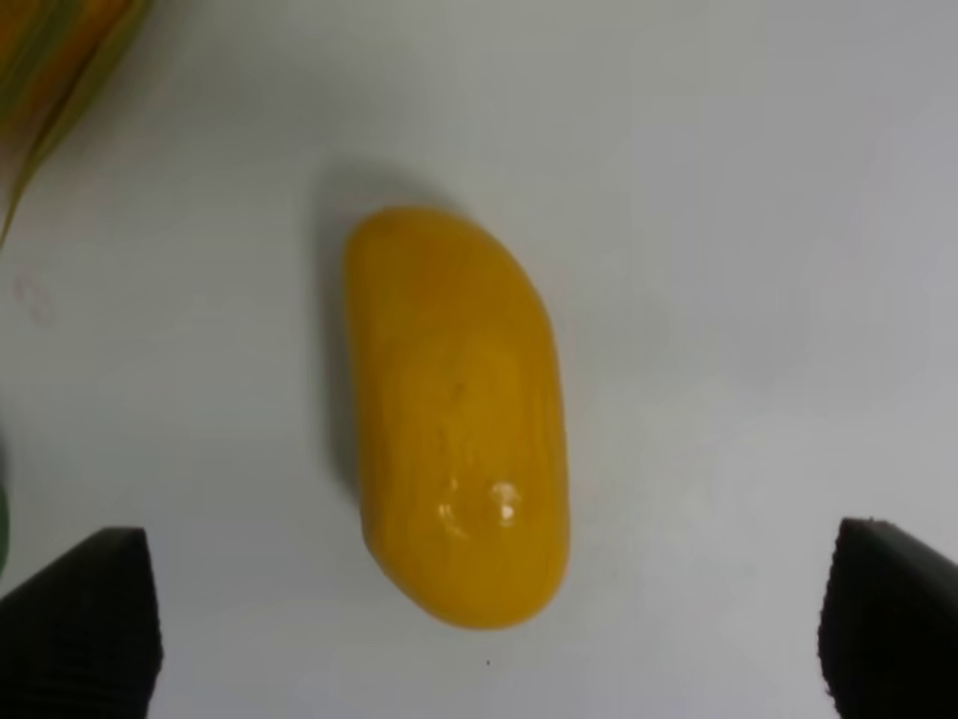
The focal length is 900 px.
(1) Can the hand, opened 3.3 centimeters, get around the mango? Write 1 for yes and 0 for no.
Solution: 0
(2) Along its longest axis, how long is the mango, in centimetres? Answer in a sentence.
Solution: It measures roughly 11.5 centimeters.
